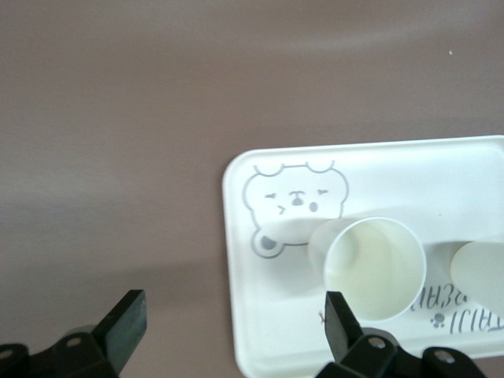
Where would you grab the tray @ (439,185), its left or right side, to pull it out toward the nearest side edge of the image?
Right.
Suppose the cup @ (370,259) gets flicked horizontally so it crosses the whole picture before leaving. Does it go left or right?
Left.
